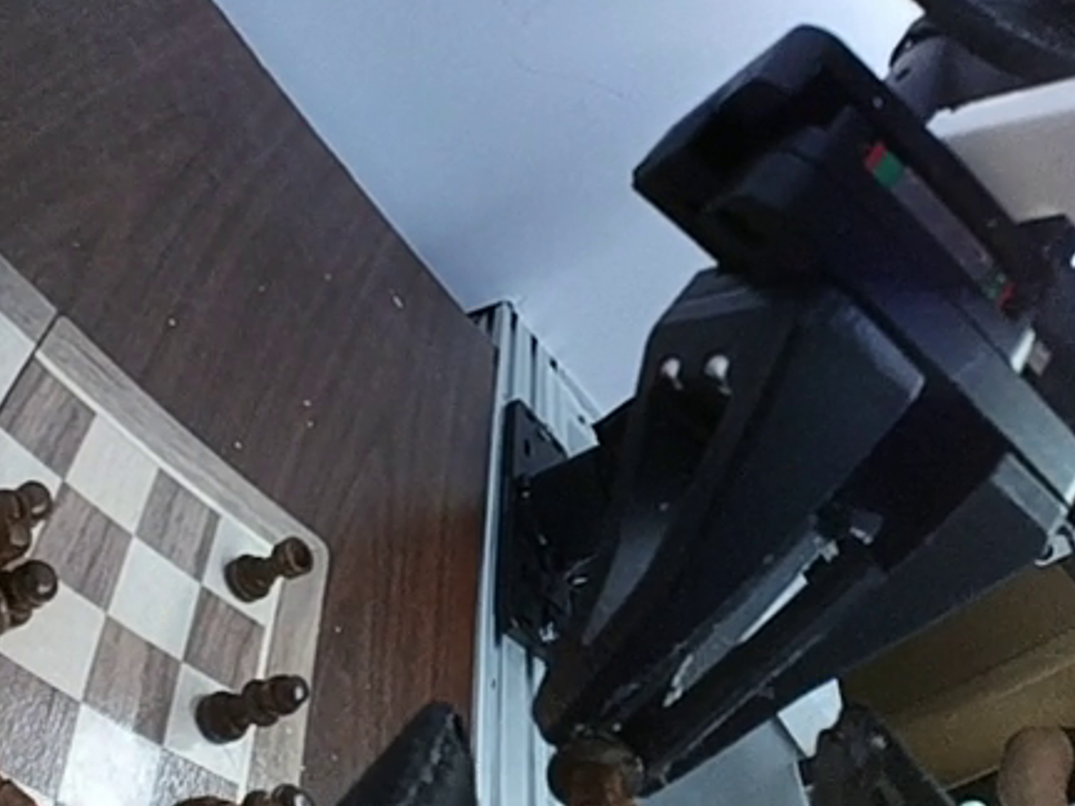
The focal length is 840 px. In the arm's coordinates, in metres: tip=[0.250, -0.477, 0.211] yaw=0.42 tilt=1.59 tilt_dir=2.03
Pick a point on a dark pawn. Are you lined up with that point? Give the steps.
Dark pawn: at (227, 715)
Spot straight below the gripper: below the image
Gap right in the image ≈ 0.022 m
Gap up in the image ≈ 0.083 m
Image right, in the arm's axes = (cos(yaw), sin(yaw)) = (cos(0.42), sin(0.42)) = (0.913, 0.408)
Image up, in the arm's axes = (-sin(yaw), cos(yaw)) = (-0.408, 0.913)
Move = gap right × image right + gap up × image up = 0.022 × (0.913, 0.408) + 0.083 × (-0.408, 0.913) = (-0.014, 0.085) m
Goal = tip + move = (0.250, -0.477) + (-0.014, 0.085) = (0.236, -0.392) m
Length of the move = √((-0.014)² + 0.085²) = 0.086 m
Lined up (within 0.02 m)? 0.086 ≥ 0.02, so no
